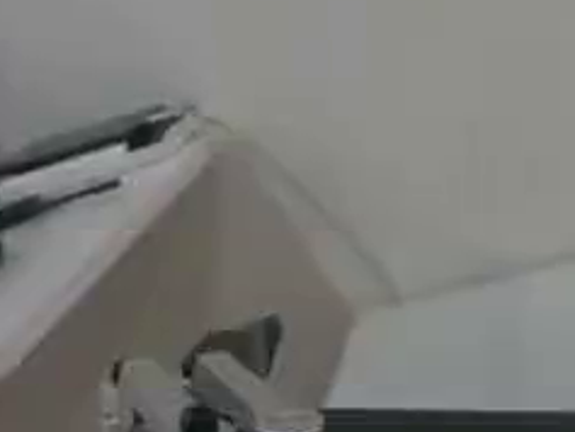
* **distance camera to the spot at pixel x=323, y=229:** 28.7 inches
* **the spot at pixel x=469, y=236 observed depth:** 27.2 inches
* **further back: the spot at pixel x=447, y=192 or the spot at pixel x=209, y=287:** the spot at pixel x=209, y=287
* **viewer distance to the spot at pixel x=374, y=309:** 29.2 inches
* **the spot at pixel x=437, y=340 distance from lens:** 25.6 inches
